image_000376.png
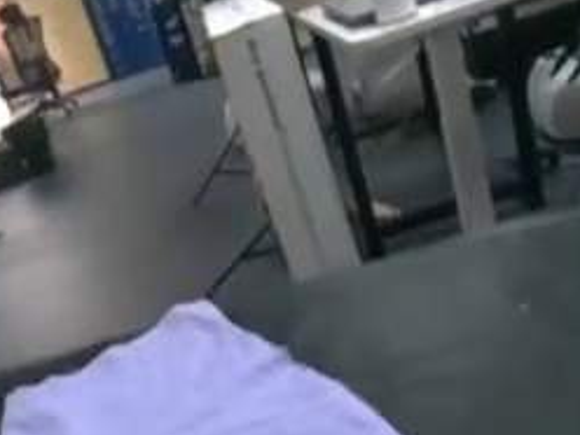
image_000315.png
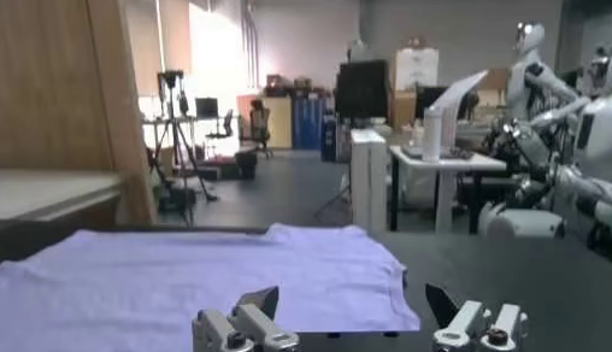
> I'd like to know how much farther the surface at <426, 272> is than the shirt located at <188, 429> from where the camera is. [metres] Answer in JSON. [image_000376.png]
{"estimate_m": 0.08}
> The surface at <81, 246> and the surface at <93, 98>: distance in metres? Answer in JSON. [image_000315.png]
{"estimate_m": 1.01}
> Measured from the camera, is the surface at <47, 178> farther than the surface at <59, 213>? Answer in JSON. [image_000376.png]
{"estimate": true}
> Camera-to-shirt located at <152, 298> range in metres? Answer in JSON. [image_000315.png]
{"estimate_m": 0.37}
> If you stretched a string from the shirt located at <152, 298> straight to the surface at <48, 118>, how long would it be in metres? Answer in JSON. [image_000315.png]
{"estimate_m": 1.21}
